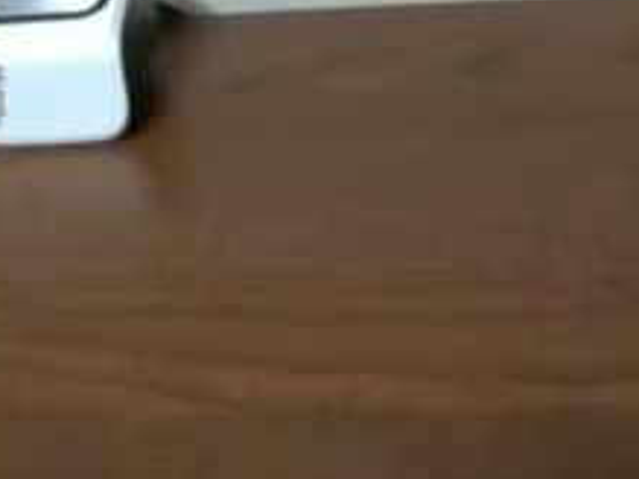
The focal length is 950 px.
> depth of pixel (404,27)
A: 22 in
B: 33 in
A
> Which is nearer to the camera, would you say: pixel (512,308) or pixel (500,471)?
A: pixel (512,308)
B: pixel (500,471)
B
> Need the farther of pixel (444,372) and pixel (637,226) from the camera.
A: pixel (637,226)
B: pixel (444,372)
A
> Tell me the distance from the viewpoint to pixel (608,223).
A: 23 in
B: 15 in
B
